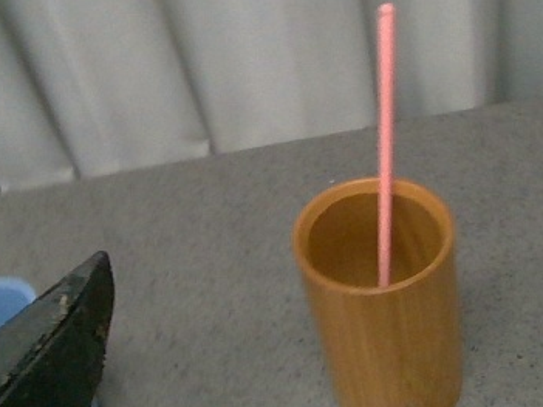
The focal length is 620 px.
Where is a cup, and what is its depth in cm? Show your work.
Position in the image: (389, 338)
Opposite edges: (312, 312), (459, 303)
Size in the image = √((459 − 312)² + (312 − 303)²) = 147 px
Actual size ≈ 7.5 cm
Depth = focal length × actual size / size in the image = 620 × 7.5 / 147 = 31.6 cm
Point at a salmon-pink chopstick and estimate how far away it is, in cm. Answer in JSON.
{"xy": [385, 13], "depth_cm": 31.6}
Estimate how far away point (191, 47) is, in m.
0.582
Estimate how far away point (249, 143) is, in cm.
63.5
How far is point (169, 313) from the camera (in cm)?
45.9
